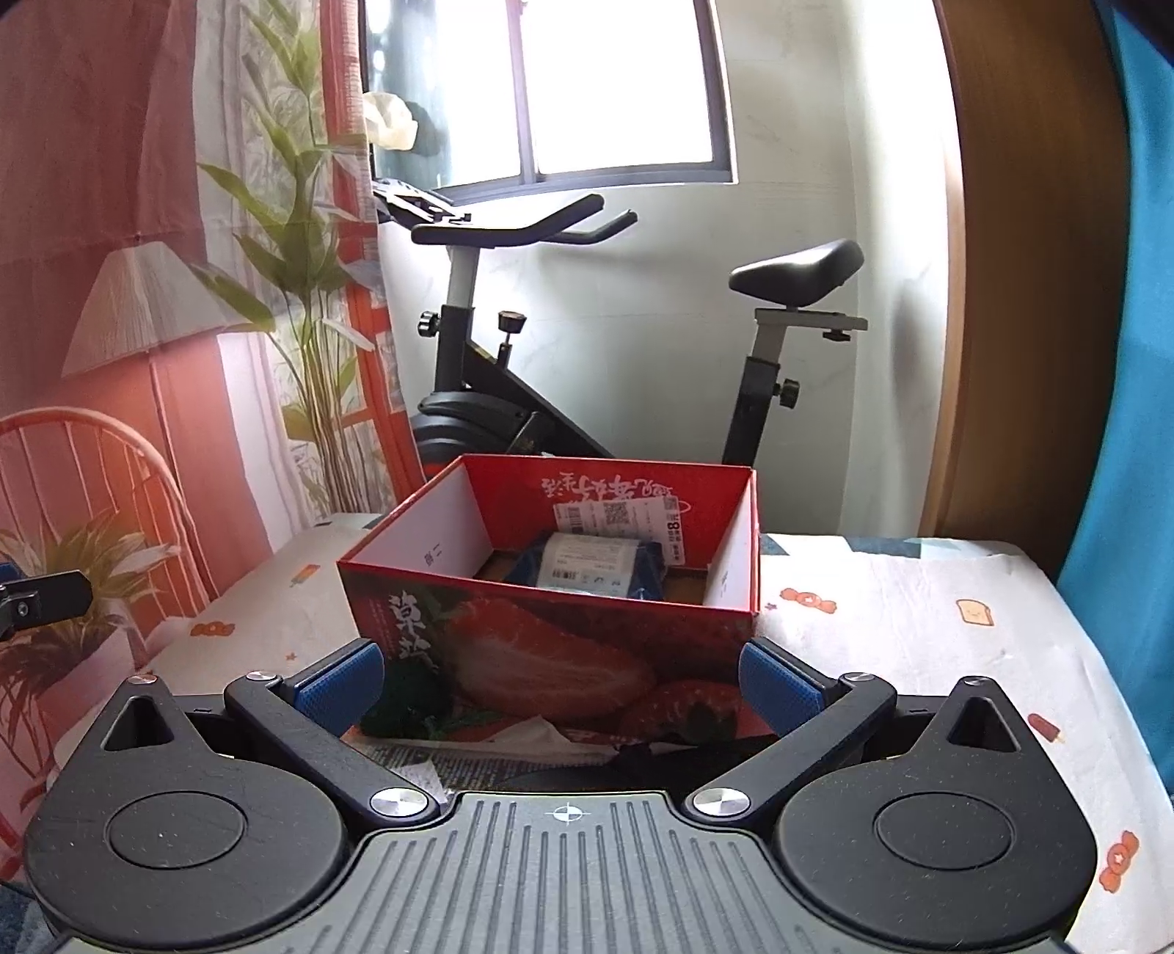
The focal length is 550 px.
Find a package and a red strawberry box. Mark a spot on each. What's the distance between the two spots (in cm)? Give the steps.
Package: at (560, 561), depth ≈ 53.9 cm
Red strawberry box: at (483, 654), depth ≈ 39.1 cm
Offset in the image plane ≈ 7.9 cm
Depth offset = 53.9 - 39.1 = 14.8 cm
Straight-line distance = √(offset in the image plane² + depth offset²) = √(7.9² + 14.8²) = 16.8 cm
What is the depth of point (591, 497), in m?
0.562
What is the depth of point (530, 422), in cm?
105.7
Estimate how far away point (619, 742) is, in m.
0.386
